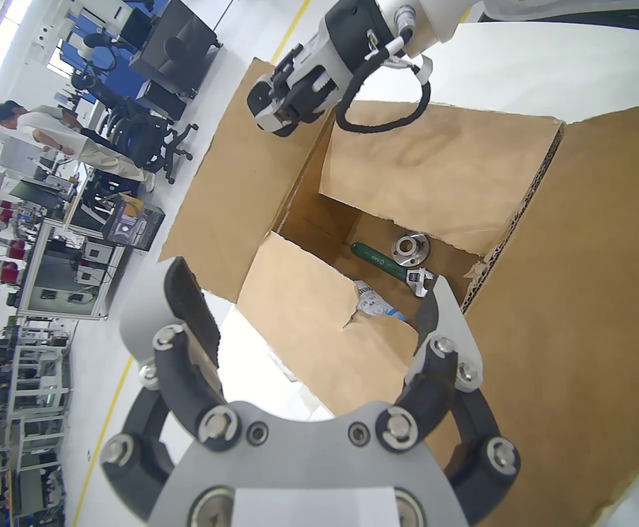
sensor-to-round metal flange at 410,249 distance ... 36cm
the green-handled wrench at 390,266 depth (from camera) ... 37cm
range the white printed packet at 374,302 to the green-handled wrench at 390,266 ... 8cm
the white printed packet at 374,302 observed depth ... 32cm
point 198,246 observed depth ... 33cm
